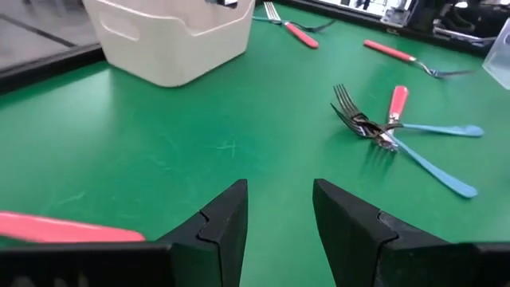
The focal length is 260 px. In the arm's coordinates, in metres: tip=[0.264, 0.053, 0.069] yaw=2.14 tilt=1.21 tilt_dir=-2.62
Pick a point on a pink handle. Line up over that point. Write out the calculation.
Pink handle: pixel (64, 229)
Where the gripper would land: (256, 271)
Gap right in the image ≈ -0.118 m
Gap up in the image ≈ 0.012 m
Image right, in the arm's axes = (cos(yaw), sin(yaw)) = (cos(2.14), sin(2.14)) = (-0.539, 0.842)
Image up, in the arm's axes = (-sin(yaw), cos(yaw)) = (-0.842, -0.539)
Move = gap right * image right + gap up * image up = -0.118 * (-0.539, 0.842) + 0.012 * (-0.842, -0.539) = (0.053, -0.106) m
Goal = tip + move = (0.264, 0.053) + (0.053, -0.106) = (0.317, -0.053) m
Length of the move = sqrt(0.053^2 + (-0.106)^2) = 0.119 m
Already lined up (within 0.02 m)? 0.119 >= 0.02, so no
